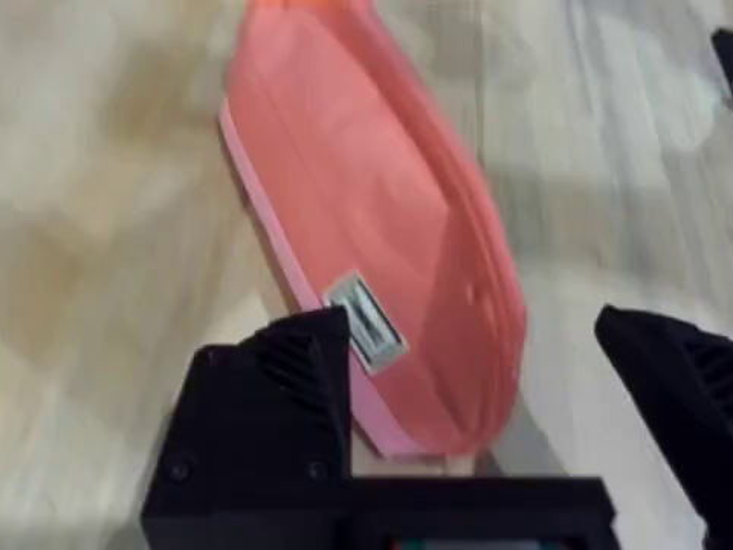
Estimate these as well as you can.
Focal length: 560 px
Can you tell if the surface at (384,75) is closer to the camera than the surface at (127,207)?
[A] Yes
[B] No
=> A
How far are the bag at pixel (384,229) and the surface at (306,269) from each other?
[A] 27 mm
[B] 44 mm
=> B
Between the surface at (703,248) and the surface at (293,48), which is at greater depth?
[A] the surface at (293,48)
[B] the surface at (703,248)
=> B
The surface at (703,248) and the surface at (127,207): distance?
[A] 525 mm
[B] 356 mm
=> B
